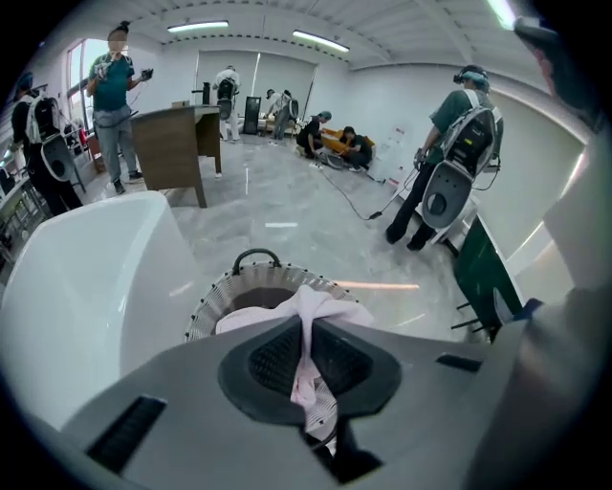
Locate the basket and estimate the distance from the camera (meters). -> (211, 299), 0.32 m
